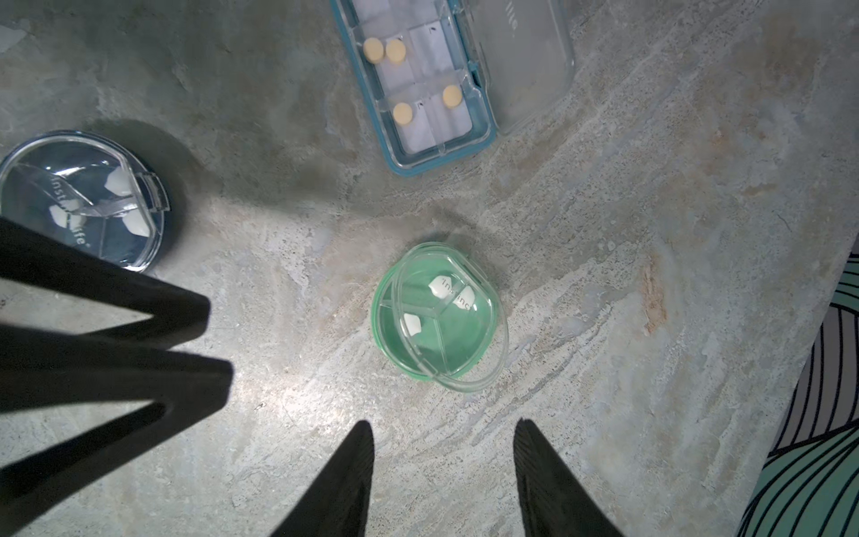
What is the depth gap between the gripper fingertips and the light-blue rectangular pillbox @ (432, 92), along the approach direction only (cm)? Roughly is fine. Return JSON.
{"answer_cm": 14}
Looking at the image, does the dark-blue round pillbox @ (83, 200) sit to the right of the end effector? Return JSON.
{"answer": false}
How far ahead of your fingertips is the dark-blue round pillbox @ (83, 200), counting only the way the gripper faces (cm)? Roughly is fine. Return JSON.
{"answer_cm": 9}
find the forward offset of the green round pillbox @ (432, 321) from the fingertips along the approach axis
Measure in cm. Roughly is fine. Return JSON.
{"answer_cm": 9}
